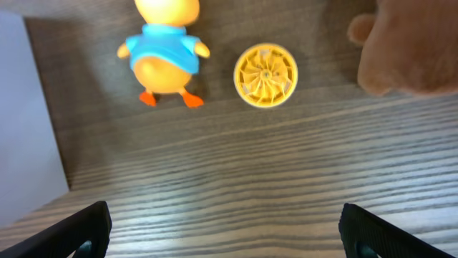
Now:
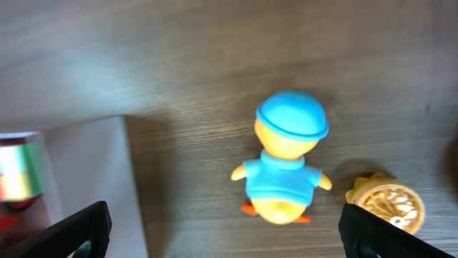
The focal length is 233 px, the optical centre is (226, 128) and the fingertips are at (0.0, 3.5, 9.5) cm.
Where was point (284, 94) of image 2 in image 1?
out of view
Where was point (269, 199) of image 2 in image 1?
[142, 57]
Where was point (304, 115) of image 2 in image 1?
out of view
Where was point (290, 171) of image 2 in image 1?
[165, 35]
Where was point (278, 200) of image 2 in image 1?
[150, 55]
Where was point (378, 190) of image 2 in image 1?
[251, 52]
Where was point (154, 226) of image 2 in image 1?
[67, 133]
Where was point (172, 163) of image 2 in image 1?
[77, 63]
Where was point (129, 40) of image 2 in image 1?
out of view
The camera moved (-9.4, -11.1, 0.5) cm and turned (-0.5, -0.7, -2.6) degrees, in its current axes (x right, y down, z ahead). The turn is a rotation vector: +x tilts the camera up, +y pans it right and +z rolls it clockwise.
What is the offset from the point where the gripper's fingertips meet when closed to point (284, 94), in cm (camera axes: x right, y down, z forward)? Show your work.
Match in image 1: out of view, so can't triangulate
Estimated depth ≈ 17.1 cm
Right of the camera = (x - centre x) × depth / focal length = (284 - 226) × 17.1 / 233 = 4.3 cm
Down from the camera = (y - centre y) × depth / focal length = (94 - 128) × 17.1 / 233 = -2.5 cm
From the fingertips = (right, down, depth) - fingertips = (4.3, -2.5, 17.1) - (0.0, 3.5, 9.5) = (4.3, -6.0, 7.6) cm
Between the fingers? no
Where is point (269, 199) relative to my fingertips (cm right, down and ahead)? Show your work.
Match in image 1: (142, 57)
Lens distortion: small
Without the rotation = (142, 57) rotated by (0.5, 0.7, 2.6) degrees = (148, 51)
Disparity in y = 51 - 199 = -148 px
Pixels from centre = 51 - 128 = -77 px
Depth = (focal length × move down - pixels from centre × move ahead) / disparity = (233 × (-11.1) - (-77) × 0.5) / (-148) = (-2586.3 - (-38.5)) / (-148) = -2547.8 / (-148) = 17.2 cm
Right of the camera = (x - centre x) × depth / focal length = (269 - 226) × 17.2 / 233 = 3.2 cm
Down from the camera = (y - centre y) × depth / focal length = (199 - 128) × 17.2 / 233 = 5.2 cm
From the fingertips = (right, down, depth) - fingertips = (3.2, 5.2, 17.2) - (0.0, 3.5, 9.5) = (3.2, 1.7, 7.7) cm
Between the fingers? no
